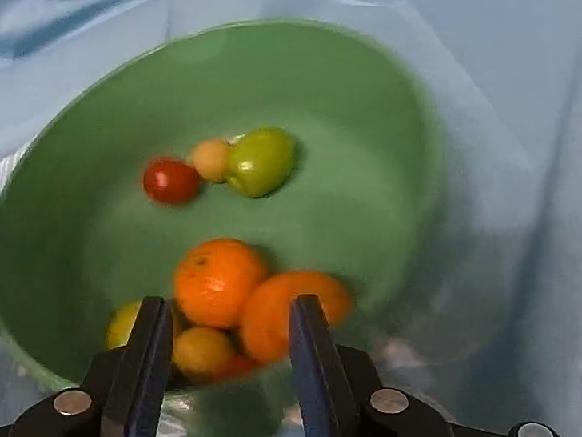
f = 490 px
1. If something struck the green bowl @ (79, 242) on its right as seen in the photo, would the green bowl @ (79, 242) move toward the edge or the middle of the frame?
the edge
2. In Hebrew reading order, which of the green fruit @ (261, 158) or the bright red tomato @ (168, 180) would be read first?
the green fruit
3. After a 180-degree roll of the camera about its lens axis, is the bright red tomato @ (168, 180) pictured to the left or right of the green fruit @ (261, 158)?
right
